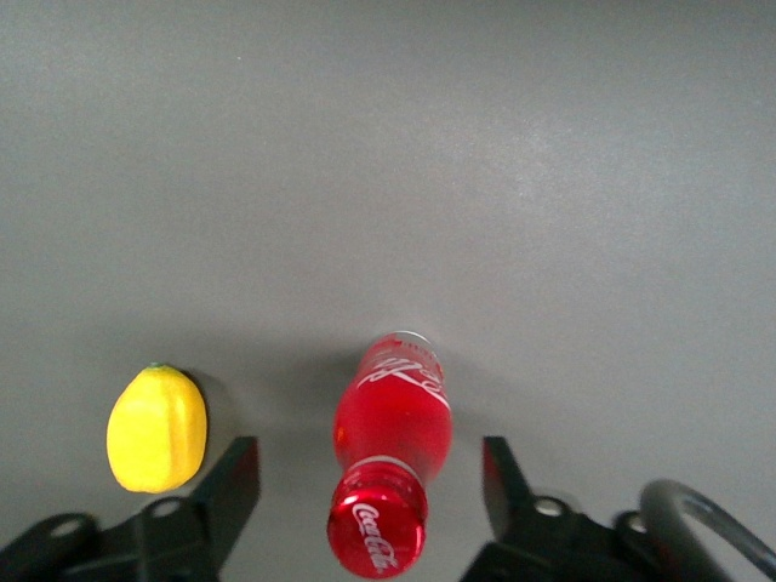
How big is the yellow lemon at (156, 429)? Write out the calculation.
Real size ≈ 7.4 cm
Edges: (151, 491), (162, 366)
Apparent size = √((162 − 151)² + (491 − 366)²) = 125 px
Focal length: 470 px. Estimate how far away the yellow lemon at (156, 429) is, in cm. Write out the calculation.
Depth = focal length × real size ÷ apparent size = 470 × 7.4 ÷ 125 = 27.8 cm
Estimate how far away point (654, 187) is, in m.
0.286
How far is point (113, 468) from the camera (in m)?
0.272
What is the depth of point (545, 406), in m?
0.299
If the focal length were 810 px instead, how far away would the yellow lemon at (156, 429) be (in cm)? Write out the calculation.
Depth = focal length × real size ÷ apparent size = 810 × 7.4 ÷ 125 = 48.0 cm
